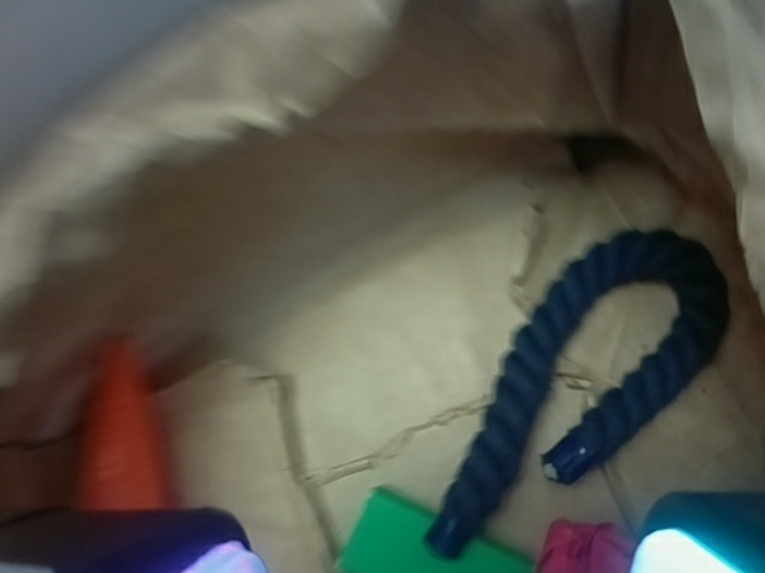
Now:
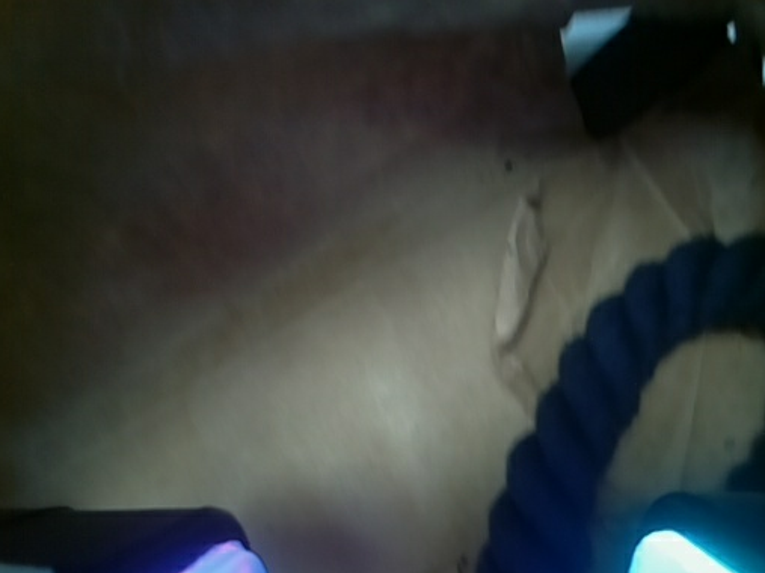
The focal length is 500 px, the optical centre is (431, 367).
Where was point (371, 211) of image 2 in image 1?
[448, 206]
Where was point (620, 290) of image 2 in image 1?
[583, 256]
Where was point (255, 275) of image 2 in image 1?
[381, 236]
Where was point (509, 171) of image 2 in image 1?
[528, 188]
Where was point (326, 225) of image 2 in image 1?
[423, 211]
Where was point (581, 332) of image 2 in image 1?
[560, 277]
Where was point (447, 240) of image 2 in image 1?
[489, 224]
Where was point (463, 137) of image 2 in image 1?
[503, 167]
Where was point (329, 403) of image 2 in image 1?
[417, 309]
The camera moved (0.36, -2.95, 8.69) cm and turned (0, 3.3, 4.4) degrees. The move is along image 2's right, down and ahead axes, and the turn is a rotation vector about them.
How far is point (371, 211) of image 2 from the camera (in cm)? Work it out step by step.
Same point in image 1: (448, 206)
Lens distortion: small
With the camera's turn undone = (448, 206) rotated by (0, -3.3, -4.4) degrees = (407, 206)
Parallax in x = 407 - 371 = 36 px
Pixels from centre = 407 - 431 = -24 px
Depth = (focal length * move right - pixels from centre * move ahead) / parallax = (500 * 0.36 - (-24) * 8.69) / 36 = (180 - (-208.56)) / 36 = 388.56 / 36 = 10.8 cm
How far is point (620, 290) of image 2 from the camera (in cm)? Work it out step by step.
Same point in image 1: (583, 256)
Lens distortion: small
With the camera's turn undone = (583, 256) rotated by (0, -3.3, -4.4) degrees = (543, 248)
Parallax in x = 543 - 620 = -77 px
Pixels from centre = 543 - 431 = 112 px
Depth = (focal length * move right - pixels from centre * move ahead) / parallax = (500 * 0.36 - 112 * 8.69) / (-77) = (180 - 973.28) / (-77) = -793.28 / (-77) = 10.3 cm
